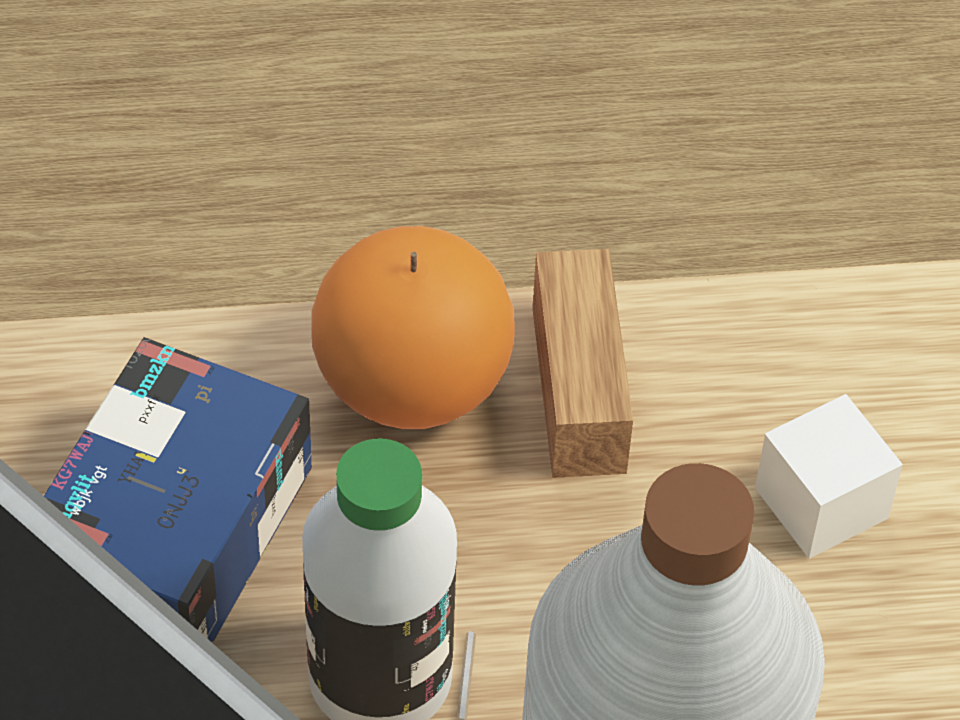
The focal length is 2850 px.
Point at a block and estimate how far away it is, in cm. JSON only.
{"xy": [581, 363], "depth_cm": 114.8}
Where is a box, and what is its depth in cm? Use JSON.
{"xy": [187, 477], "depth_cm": 109.5}
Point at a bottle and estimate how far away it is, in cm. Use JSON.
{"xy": [379, 589], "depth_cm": 100.8}
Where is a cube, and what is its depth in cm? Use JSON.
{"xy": [827, 475], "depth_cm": 111.8}
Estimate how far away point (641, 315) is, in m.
1.210
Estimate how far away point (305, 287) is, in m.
2.270
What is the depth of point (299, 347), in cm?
119.6
